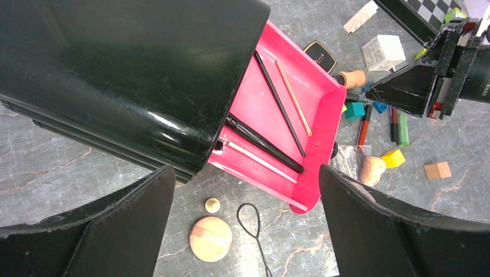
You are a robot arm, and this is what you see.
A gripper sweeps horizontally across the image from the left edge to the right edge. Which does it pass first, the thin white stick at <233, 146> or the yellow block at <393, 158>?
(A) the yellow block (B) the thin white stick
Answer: B
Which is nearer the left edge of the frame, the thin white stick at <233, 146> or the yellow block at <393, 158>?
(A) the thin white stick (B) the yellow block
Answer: A
